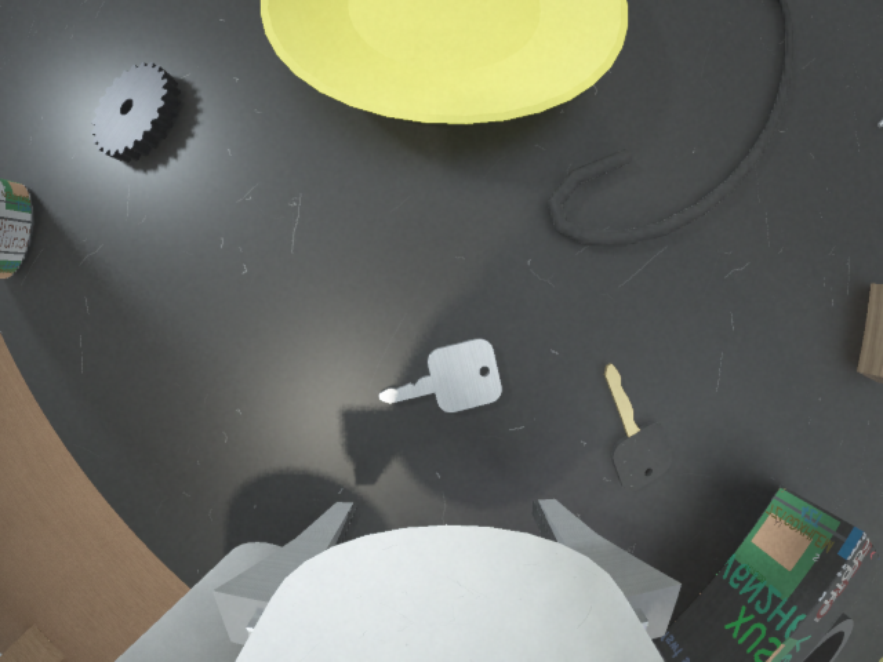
Gripper tips nearest to the gear or the key at pixel x=455, y=377?

key

how much to move the arm left or right and up or down so it lines up with the box at pixel x=776, y=588
Measure in mm.

right 165, down 64

I need to line up with the key at pixel x=636, y=442. How far sideways (mm)?

right 79

In the wrist view, how should the gripper be shifted to sit in line with pixel x=671, y=368 (mm)?

right 95, up 46

in gripper frame, up/down to the key at pixel x=636, y=442 (mm)?

up 16

Sideways, where's pixel x=289, y=342 compared to the fingertips (mm)?

left 58

To have my jaws aim straight at pixel x=516, y=148, which way in my camera view: up or down?

up

